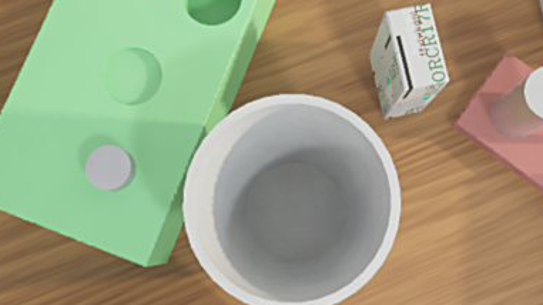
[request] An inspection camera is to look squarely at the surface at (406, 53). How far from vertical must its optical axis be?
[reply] around 1 deg
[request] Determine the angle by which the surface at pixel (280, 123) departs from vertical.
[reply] around 7 deg
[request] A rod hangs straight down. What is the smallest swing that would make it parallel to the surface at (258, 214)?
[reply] around 90 deg
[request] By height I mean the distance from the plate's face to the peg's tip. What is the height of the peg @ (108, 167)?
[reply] around 1 cm
